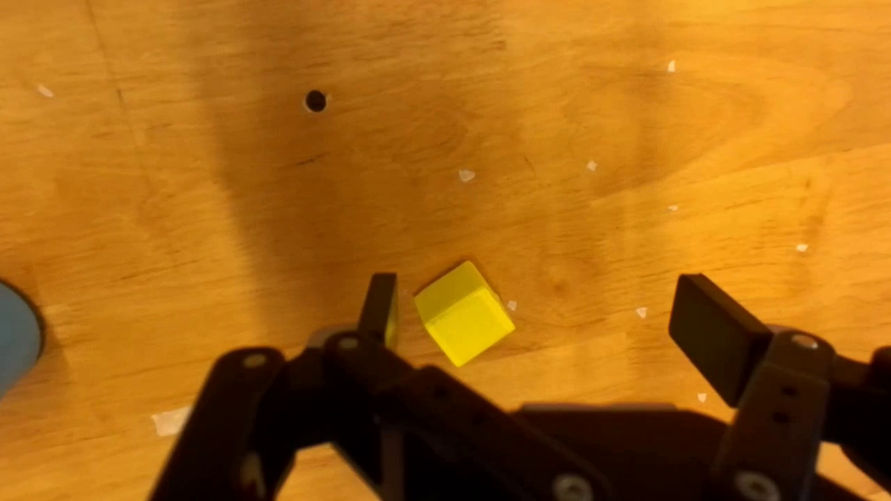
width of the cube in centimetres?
3.6 centimeters

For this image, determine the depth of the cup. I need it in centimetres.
22.4 centimeters

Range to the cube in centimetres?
23.8 centimeters

